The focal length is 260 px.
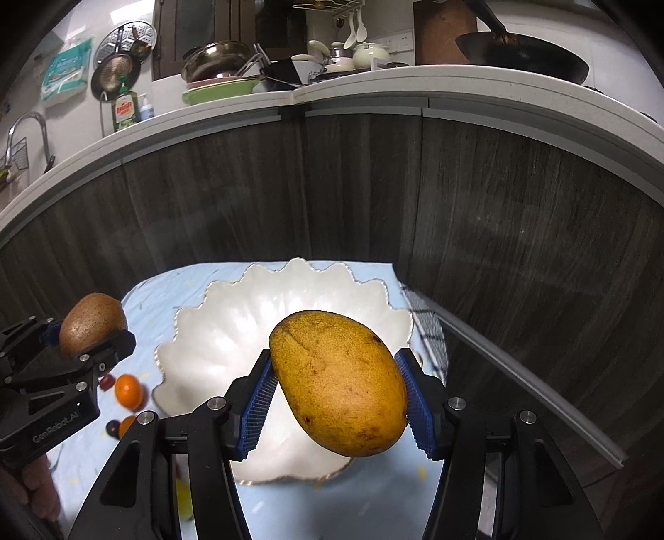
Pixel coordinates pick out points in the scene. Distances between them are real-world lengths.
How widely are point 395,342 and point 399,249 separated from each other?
0.246 m

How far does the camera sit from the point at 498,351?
0.350 m

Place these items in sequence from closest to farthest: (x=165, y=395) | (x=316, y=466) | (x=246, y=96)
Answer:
1. (x=316, y=466)
2. (x=165, y=395)
3. (x=246, y=96)

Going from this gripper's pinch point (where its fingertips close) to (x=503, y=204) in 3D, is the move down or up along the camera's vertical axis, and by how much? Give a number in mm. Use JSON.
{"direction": "up", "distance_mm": 139}

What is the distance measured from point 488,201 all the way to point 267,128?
524 mm

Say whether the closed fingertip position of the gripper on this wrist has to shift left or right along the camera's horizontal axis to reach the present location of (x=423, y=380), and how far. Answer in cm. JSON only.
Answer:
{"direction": "right", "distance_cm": 3.2}

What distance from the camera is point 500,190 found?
25.6 cm

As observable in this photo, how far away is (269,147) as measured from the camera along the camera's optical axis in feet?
1.837

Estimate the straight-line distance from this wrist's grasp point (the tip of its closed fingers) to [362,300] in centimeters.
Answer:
19.7

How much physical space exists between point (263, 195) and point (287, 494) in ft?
2.076

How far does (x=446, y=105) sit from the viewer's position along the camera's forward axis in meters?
0.258

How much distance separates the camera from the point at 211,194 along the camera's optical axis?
535 mm

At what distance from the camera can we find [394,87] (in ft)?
0.941

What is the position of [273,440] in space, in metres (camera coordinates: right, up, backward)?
(-0.062, -0.153, -0.217)

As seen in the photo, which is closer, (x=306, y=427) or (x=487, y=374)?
(x=306, y=427)

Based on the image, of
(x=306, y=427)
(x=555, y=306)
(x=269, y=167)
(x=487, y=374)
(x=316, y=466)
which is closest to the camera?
(x=306, y=427)

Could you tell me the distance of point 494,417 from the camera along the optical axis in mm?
67

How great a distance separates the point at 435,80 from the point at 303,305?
0.362 metres

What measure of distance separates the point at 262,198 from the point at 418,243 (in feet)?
1.377

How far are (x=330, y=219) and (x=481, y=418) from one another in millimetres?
605

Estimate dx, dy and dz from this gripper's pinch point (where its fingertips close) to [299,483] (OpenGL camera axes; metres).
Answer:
(-0.035, -0.148, -0.057)

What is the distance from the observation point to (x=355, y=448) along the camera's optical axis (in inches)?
3.11

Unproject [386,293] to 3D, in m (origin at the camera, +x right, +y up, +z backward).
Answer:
(0.060, -0.009, -0.300)

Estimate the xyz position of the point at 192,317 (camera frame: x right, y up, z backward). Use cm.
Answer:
(-18.6, -4.0, -29.3)

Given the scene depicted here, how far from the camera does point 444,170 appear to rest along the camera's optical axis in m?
0.315

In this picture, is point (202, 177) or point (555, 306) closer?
point (555, 306)

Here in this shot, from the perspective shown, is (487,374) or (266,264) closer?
(487,374)
